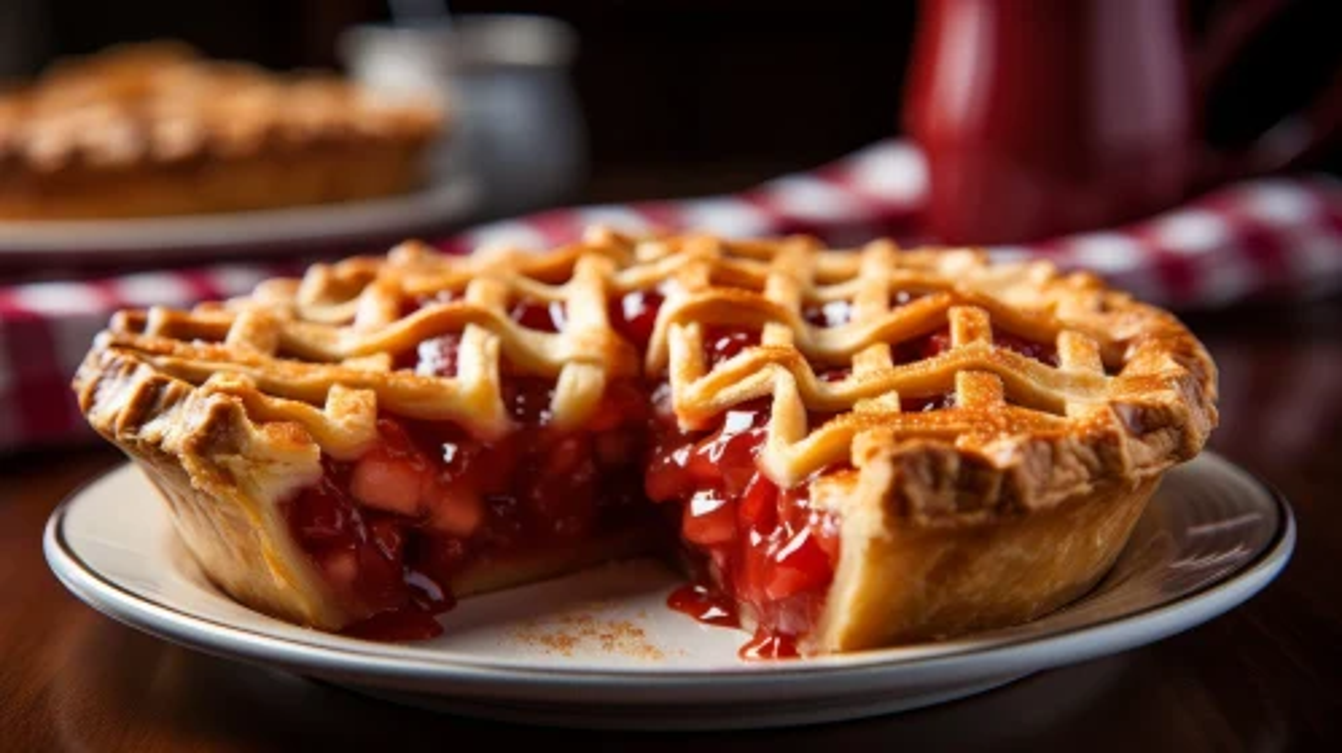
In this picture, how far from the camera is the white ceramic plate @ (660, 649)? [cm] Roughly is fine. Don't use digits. sixty-one centimetres
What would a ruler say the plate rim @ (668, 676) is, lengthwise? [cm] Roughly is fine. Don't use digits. twenty-four centimetres
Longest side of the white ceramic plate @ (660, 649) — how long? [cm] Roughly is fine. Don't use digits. twenty-five centimetres
